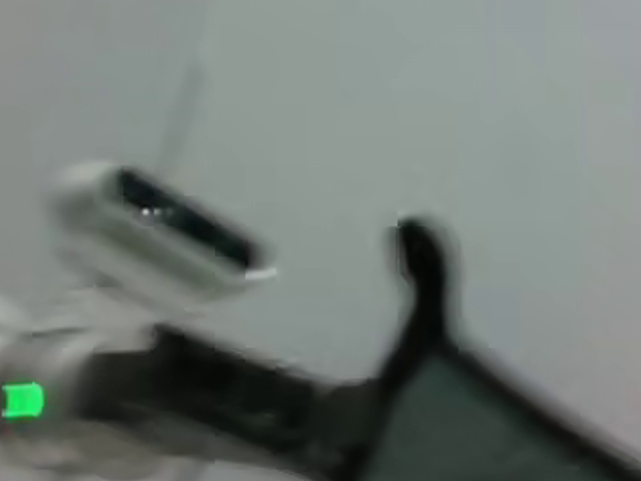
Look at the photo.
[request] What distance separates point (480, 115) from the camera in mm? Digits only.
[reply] 766
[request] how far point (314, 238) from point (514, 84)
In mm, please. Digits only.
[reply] 169
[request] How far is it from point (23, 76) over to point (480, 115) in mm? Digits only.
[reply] 294
